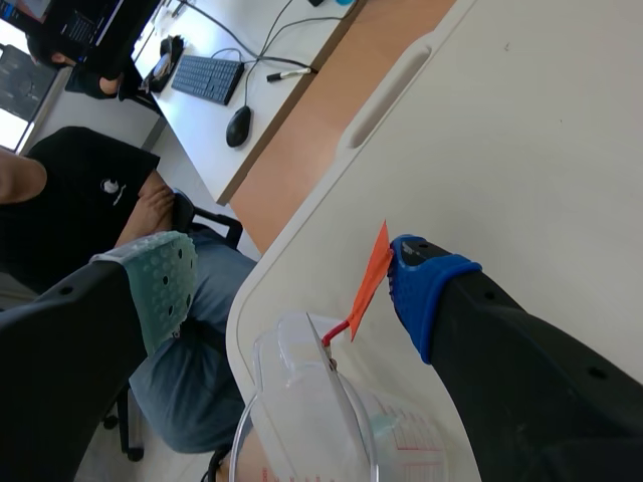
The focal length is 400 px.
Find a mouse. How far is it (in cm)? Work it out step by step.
Location: (237, 131)
Edges: (230, 146), (249, 107)
Size in pixels = √((249 − 230)² + (146 − 107)²) = 43 px
Actual size ≈ 9.9 cm
Distance from the camera = focal length × actual size / size in pixels = 400 × 9.9 / 43 = 92.1 cm
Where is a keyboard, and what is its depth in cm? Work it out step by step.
Location: (211, 79)
Edges: (201, 98), (213, 58)
Size in pixels = √((213 − 201)² + (98 − 58)²) = 42 px
Actual size ≈ 11.8 cm
Distance from the camera = focal length × actual size / size in pixels = 400 × 11.8 / 42 = 112.4 cm
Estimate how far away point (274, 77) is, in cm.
85.8
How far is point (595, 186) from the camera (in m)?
0.21
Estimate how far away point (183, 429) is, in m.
1.07
